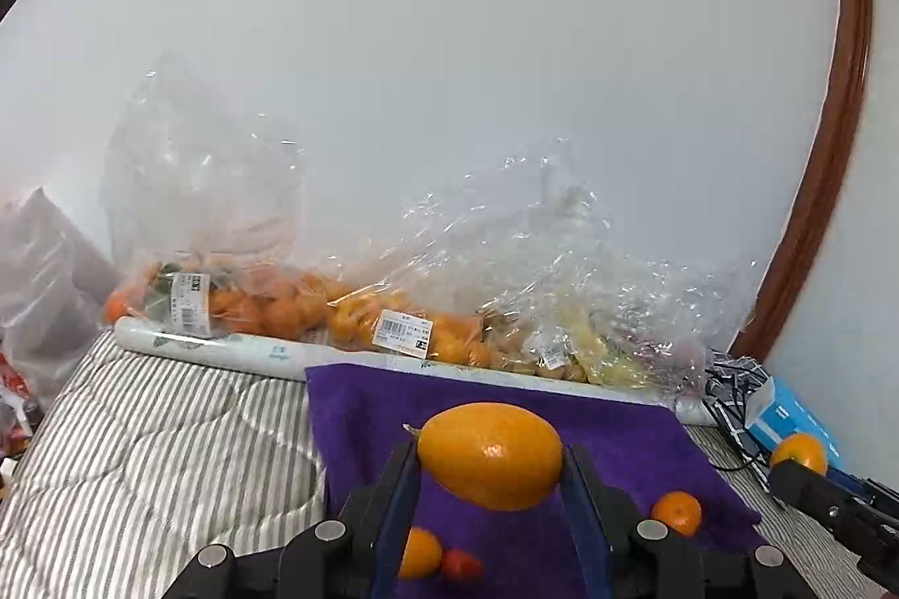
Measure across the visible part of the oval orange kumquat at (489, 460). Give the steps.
Actual size ≈ 3.1 cm
Opposite edges: (485, 509), (494, 402)
Apparent size = √((494 - 485)² + (509 - 402)²) = 107 px
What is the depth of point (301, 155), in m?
0.359
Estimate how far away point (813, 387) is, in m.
0.550
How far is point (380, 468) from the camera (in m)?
0.270
